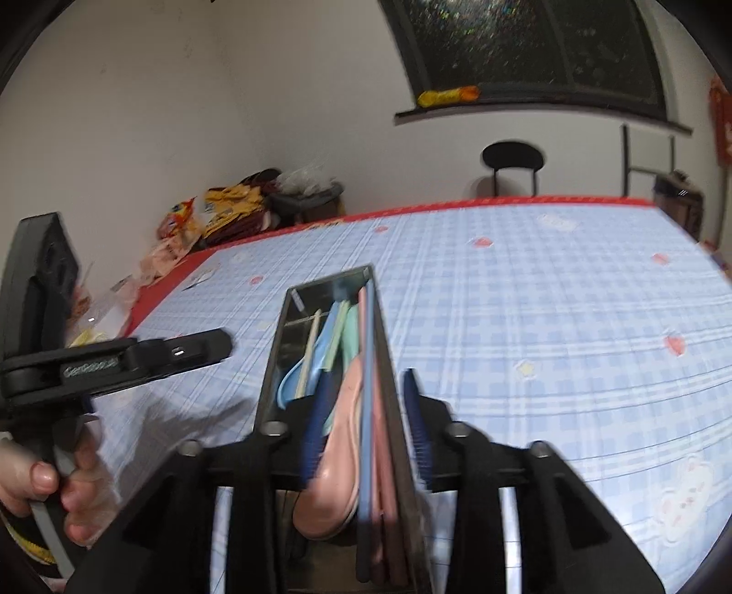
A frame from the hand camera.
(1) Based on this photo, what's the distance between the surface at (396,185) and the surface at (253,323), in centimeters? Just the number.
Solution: 105.9
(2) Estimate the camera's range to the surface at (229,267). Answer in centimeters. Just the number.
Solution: 54.8
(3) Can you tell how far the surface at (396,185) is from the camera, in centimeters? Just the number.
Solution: 119.2
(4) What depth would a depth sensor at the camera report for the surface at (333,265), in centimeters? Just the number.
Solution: 40.8
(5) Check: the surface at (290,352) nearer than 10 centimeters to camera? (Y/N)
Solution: N.
